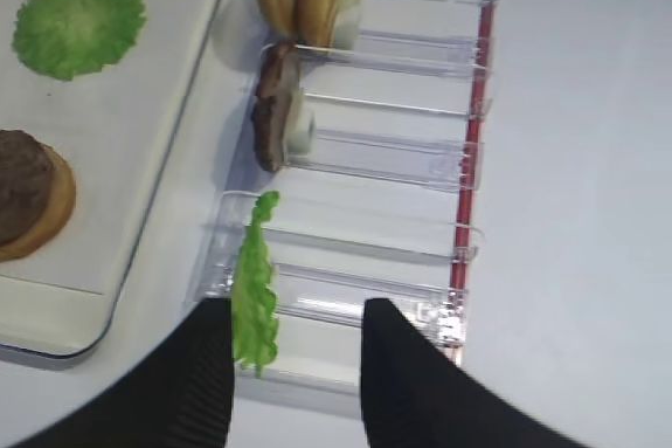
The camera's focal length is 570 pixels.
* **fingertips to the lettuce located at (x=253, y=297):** 20 cm
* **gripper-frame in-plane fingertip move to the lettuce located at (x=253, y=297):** 3 cm to the left, 10 cm down
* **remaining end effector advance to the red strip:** 25 cm
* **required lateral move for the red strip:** right
